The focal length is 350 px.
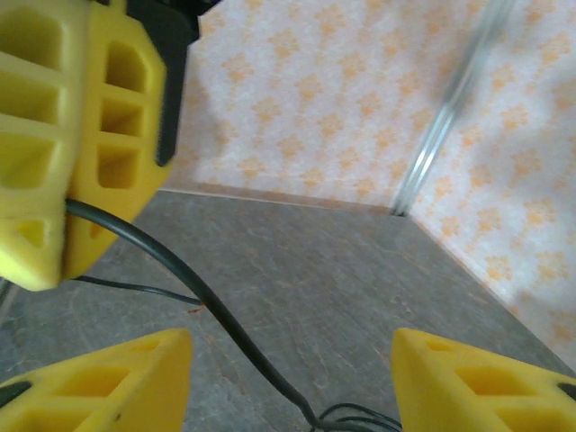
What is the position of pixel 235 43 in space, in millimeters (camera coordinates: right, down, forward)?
(-99, -297, 614)

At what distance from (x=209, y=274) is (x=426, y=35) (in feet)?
2.049

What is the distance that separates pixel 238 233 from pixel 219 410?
29.7 cm

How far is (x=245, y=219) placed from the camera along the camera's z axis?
2.018 feet

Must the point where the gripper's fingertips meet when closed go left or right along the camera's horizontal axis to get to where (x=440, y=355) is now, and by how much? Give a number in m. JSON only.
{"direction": "right", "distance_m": 0.031}

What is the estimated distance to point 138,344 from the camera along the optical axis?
3.16 inches

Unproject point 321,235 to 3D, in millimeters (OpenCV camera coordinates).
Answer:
(55, 40, 641)

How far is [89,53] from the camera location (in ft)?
0.247

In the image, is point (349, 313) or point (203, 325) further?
point (349, 313)

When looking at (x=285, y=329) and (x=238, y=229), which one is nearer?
(x=285, y=329)

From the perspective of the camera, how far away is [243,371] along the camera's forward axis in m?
0.350

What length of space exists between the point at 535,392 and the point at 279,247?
511 millimetres

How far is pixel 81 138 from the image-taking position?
77 millimetres

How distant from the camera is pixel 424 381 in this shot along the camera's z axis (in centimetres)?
7.2

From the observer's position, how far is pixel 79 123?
7.6 cm

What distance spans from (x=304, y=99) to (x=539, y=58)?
16.94 inches

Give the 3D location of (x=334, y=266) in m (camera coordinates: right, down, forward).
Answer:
(0.068, 0.086, 0.562)

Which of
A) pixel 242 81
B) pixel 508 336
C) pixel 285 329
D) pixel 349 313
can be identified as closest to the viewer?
pixel 285 329

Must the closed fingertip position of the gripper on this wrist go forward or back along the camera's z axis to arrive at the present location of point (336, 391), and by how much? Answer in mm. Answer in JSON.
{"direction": "forward", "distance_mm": 267}

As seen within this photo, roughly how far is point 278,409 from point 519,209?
554 millimetres

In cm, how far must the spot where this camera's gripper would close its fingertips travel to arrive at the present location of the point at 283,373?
29.9

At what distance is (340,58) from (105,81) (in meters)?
0.663

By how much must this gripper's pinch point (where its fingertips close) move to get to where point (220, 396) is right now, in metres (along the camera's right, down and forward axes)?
(-0.065, 0.133, 0.227)

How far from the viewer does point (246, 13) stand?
595 mm

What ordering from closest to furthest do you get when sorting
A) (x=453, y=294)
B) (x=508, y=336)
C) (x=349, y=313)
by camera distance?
1. (x=349, y=313)
2. (x=508, y=336)
3. (x=453, y=294)

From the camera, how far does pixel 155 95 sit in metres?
0.091

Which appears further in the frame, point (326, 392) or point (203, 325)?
point (203, 325)
